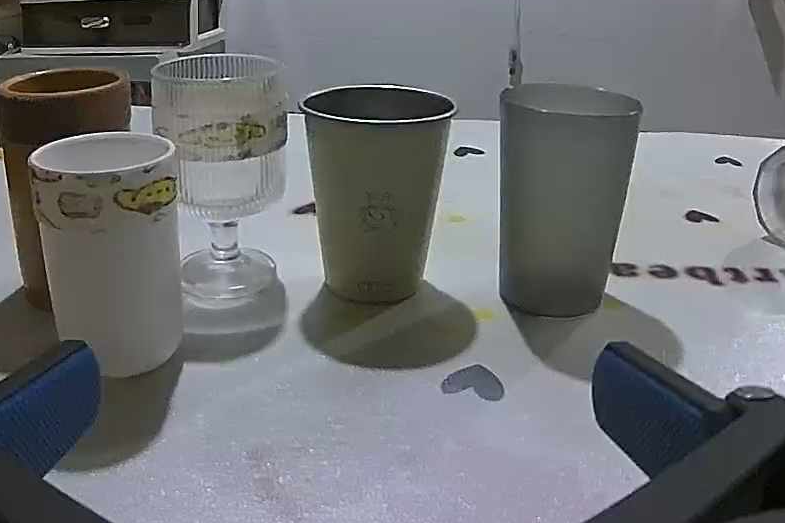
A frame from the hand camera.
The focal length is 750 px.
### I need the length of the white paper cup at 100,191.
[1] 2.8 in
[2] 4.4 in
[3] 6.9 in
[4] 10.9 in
[2]

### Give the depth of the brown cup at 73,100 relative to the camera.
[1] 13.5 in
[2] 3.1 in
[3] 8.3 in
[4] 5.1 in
[1]

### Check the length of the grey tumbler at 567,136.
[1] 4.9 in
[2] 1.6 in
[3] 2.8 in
[1]

